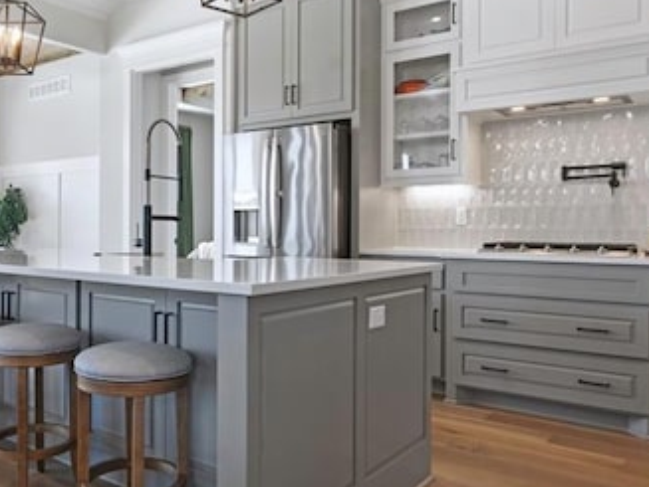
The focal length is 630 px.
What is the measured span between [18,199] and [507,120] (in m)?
5.69

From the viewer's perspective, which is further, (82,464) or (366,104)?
(366,104)

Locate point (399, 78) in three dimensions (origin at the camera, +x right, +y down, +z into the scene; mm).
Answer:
(509, -1178, 4624)

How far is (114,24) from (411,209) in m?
3.40

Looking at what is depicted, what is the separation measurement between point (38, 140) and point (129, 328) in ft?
19.1

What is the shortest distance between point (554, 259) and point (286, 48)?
2.33 meters

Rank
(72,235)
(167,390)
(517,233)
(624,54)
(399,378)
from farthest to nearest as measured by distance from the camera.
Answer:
(72,235) > (517,233) > (624,54) > (399,378) > (167,390)

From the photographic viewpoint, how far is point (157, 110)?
594 centimetres

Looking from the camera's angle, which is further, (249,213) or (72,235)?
(72,235)

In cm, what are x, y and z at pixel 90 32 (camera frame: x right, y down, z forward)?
(-226, -204, 572)

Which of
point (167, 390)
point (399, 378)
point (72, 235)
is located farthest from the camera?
point (72, 235)

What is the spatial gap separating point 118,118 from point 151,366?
4.41 m

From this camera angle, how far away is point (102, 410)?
264 centimetres

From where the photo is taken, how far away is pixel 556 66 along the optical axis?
3.96 m

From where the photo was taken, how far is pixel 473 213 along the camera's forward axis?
15.2ft

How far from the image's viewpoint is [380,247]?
4676 mm

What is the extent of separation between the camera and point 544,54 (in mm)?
3964

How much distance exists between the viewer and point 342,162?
4.45 metres

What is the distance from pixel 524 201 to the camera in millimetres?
4485

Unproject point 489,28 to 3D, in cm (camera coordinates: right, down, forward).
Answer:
(99, -134, 412)

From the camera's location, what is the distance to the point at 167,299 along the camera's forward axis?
238 centimetres

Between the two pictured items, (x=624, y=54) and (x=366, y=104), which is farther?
(x=366, y=104)

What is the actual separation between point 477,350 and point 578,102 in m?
1.59
